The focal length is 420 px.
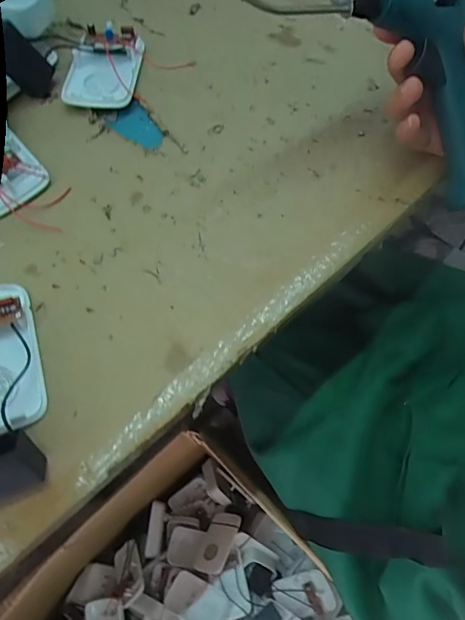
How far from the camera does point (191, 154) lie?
333 millimetres

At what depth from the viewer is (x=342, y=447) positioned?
1.213ft

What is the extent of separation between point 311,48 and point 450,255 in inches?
10.09

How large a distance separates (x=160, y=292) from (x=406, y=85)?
0.684 feet

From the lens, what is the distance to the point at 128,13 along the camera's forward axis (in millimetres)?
410

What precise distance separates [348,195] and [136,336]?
0.186 m

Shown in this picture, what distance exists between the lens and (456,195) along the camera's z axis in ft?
0.944

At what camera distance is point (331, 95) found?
14.14 inches

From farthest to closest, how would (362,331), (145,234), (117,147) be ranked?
(362,331) > (117,147) > (145,234)

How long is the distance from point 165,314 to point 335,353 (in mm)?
223

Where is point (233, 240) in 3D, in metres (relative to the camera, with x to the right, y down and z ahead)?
(0.001, -0.050, 0.301)

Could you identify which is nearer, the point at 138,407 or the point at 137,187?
the point at 138,407

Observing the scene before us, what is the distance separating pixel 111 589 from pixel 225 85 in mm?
766

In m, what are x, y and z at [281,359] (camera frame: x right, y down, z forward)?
(0.051, 0.051, 0.434)

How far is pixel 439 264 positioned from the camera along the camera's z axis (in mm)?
457

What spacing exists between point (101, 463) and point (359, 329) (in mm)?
302

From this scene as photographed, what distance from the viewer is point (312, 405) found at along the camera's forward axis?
410 mm

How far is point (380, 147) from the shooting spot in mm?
331

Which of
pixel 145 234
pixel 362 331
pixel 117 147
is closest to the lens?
pixel 145 234

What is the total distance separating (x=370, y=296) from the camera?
460mm

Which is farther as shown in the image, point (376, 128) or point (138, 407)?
point (376, 128)

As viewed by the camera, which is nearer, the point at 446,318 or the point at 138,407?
the point at 138,407

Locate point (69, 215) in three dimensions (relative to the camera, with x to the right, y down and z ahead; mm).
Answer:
(-122, -71, 312)
